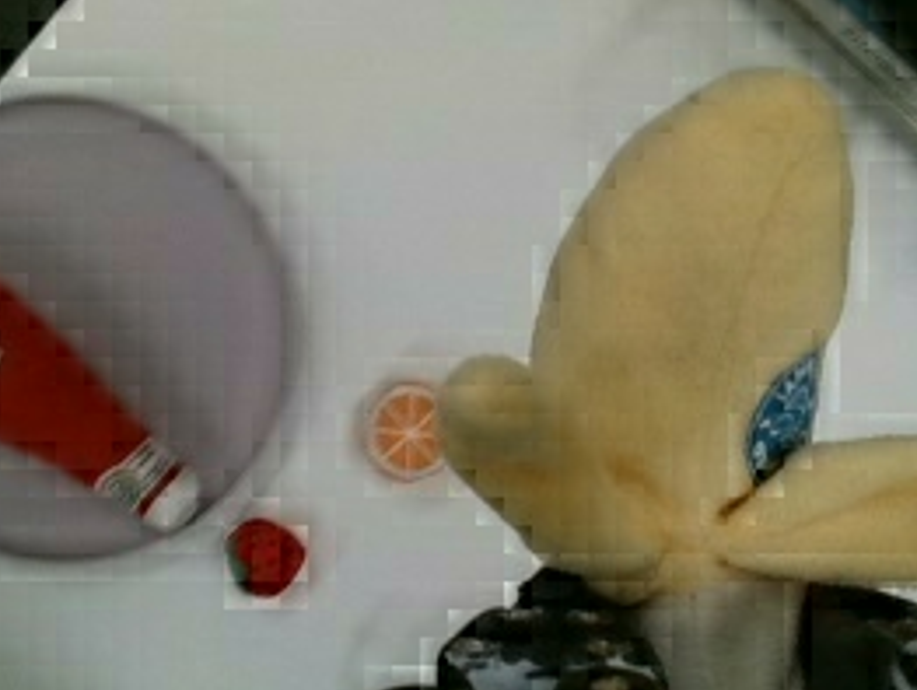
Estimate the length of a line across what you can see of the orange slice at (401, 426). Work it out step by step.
Real size ≈ 5.1 cm
Endpoints: (397, 387), (407, 477)
Size in the image = √((407 − 397)² + (477 − 387)²) = 91 px
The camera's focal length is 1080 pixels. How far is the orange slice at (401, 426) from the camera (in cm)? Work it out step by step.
Depth = focal length × real size ÷ size in the image = 1080 × 5.1 ÷ 91 = 60.5 cm
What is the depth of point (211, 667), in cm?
59.4
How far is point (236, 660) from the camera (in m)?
0.594
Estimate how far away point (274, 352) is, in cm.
59.8
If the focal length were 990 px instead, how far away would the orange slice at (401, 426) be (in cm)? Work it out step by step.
Depth = focal length × real size ÷ size in the image = 990 × 5.1 ÷ 91 = 55.5 cm
